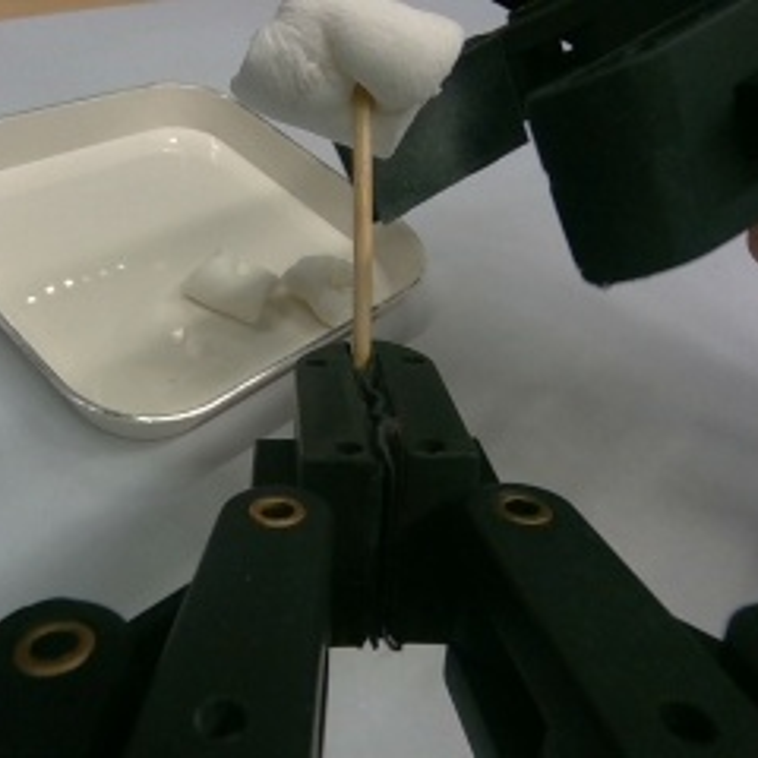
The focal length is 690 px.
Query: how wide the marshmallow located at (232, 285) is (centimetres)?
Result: 2.5 centimetres.
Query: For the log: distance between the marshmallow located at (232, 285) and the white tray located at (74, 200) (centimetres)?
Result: 7.5 centimetres.
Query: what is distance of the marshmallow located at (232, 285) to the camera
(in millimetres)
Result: 238 millimetres.
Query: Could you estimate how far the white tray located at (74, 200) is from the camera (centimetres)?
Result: 26.0 centimetres.
